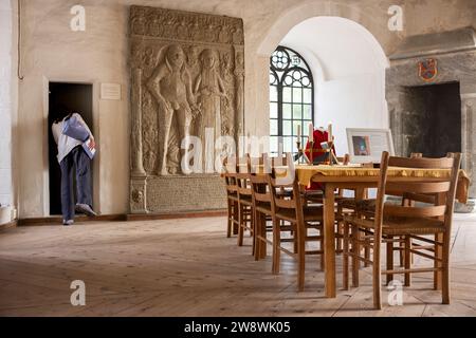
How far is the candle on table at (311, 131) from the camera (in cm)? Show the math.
Endpoints: (311, 122), (311, 141)
True size ≈ 17.1 cm
Apparent size = 141 − 122 = 19 px
Focal length ≈ 520 px
Depth = focal length × true size ÷ apparent size = 520 × 17.1 ÷ 19 = 468.0 cm
